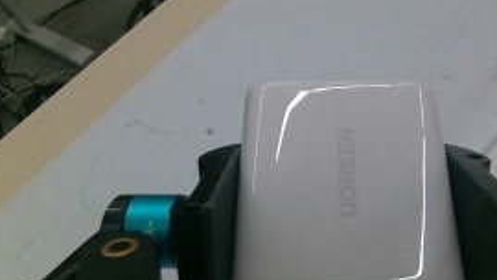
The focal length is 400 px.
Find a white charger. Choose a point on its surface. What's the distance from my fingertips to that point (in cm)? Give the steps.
Where the fingertips would meet: pixel (338, 197), depth ≈ 11.4 cm
White charger: pixel (348, 238), depth ≈ 8.9 cm
Forward = object depth - fingertip depth = 8.9 - 11.4 = -2.5 cm
Right of the fingertips ≈ 0.0 cm
Down from the fingertips ≈ 0.7 cm
Total distance = √(forward² + right² + down²) = √((-2.5)² + 0.0² + 0.7²) = 2.6 cm
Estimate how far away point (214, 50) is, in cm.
33.6
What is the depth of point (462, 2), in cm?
32.1
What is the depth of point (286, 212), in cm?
9.2
